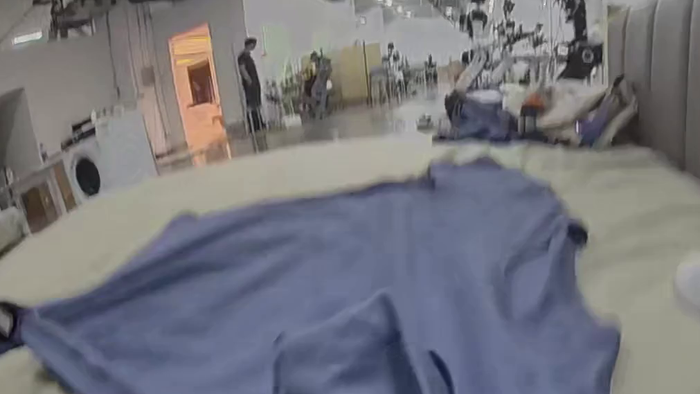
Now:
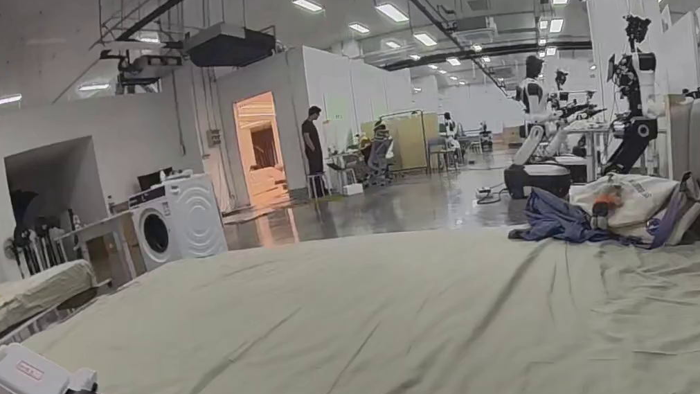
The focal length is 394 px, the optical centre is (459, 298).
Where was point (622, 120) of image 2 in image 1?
[567, 45]
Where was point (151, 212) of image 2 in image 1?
[83, 155]
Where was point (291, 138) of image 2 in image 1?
[228, 73]
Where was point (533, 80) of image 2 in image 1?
[478, 6]
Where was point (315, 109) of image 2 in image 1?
[251, 40]
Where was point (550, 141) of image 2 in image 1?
[495, 70]
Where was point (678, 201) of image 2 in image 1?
[610, 104]
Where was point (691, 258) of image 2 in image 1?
[620, 156]
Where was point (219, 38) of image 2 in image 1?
out of view
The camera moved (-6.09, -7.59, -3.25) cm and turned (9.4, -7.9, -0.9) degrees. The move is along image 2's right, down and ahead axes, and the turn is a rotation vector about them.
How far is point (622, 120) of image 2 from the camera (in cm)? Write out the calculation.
Same point in image 1: (567, 45)
Lens distortion: too large to triangulate
Depth ~ 238.7 cm
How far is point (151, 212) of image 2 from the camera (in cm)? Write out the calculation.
Same point in image 1: (83, 155)
Lens distortion: too large to triangulate
Depth ~ 253.1 cm
